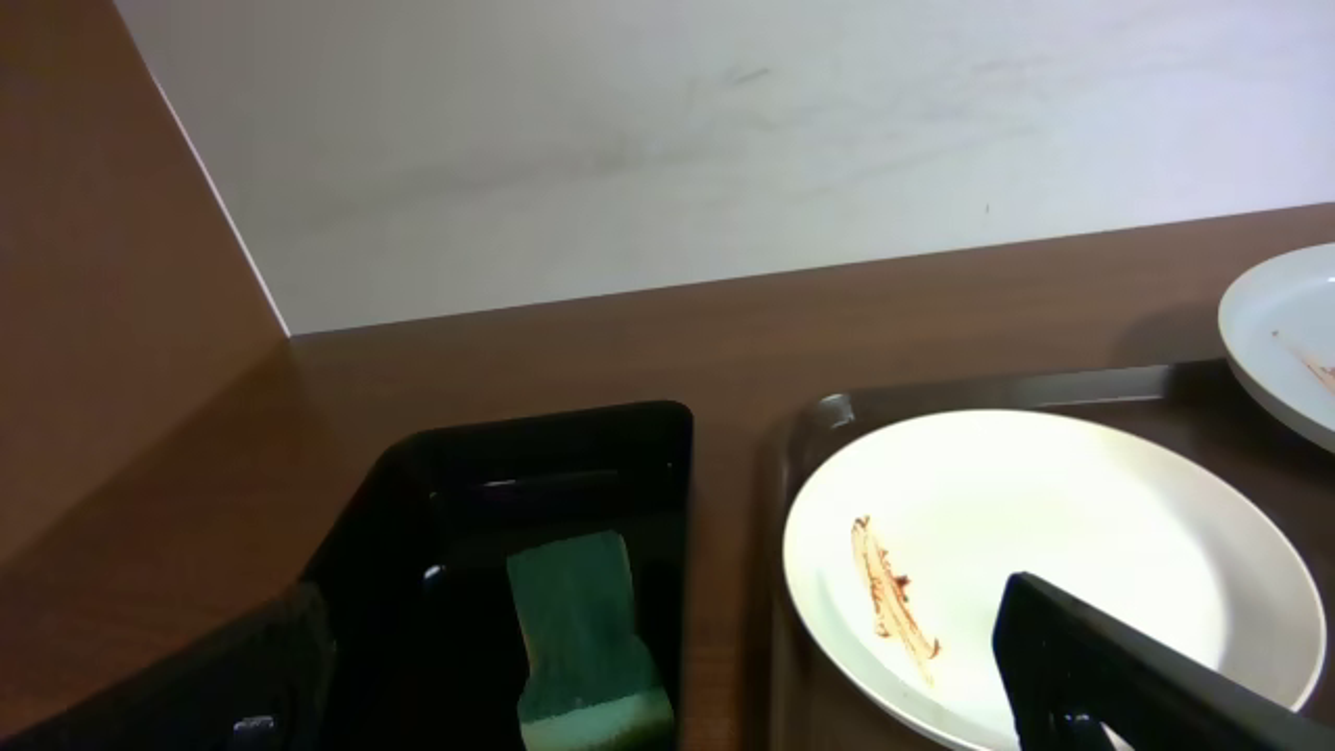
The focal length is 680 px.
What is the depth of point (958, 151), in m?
0.544
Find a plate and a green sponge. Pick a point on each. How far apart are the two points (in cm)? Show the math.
Plate: pixel (993, 493), depth: about 32.7 cm
Green sponge: pixel (595, 706), depth: about 24.3 cm
Gap across the image: about 19.4 cm
Depth gap = 32.7 - 24.3 = 8.4 cm
Distance = sqrt(gap across the image^2 + depth gap^2) = sqrt(19.4^2 + 8.4^2) = 21.1 cm
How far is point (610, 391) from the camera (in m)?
0.498
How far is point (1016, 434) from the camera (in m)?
0.341
